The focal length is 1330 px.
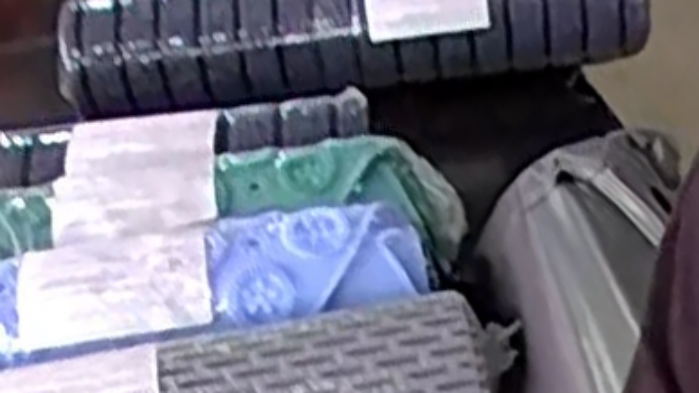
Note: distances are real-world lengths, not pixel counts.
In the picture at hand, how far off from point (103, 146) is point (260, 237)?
20.8 centimetres

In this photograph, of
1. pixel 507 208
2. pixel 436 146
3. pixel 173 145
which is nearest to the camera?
pixel 507 208

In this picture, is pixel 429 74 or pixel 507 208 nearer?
pixel 507 208

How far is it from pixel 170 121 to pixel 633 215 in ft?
1.232

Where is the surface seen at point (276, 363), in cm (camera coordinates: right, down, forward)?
(-3.5, 8.1, 64.8)

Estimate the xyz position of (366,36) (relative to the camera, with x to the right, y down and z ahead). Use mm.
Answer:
(14, -133, 1110)

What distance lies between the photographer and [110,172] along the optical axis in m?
0.860

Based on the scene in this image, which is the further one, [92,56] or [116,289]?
[92,56]

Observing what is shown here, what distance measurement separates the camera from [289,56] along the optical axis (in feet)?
3.688

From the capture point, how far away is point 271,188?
0.830 metres

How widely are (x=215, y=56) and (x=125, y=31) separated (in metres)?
0.082

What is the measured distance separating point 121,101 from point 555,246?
54.8 centimetres

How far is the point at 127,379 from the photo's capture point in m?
0.649

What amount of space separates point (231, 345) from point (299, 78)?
48.3 centimetres

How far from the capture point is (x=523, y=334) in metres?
0.682

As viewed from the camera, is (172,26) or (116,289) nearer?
(116,289)

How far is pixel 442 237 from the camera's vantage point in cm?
83.4

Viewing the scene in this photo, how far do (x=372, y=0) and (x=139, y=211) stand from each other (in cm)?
36.5

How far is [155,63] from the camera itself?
3.731ft

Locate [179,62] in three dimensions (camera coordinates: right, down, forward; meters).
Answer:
(-0.143, -0.113, 1.131)

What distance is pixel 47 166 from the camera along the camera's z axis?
0.960 meters

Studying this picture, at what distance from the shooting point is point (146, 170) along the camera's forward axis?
2.830 feet

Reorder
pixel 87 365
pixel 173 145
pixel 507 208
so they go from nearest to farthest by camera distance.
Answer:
pixel 87 365 → pixel 507 208 → pixel 173 145
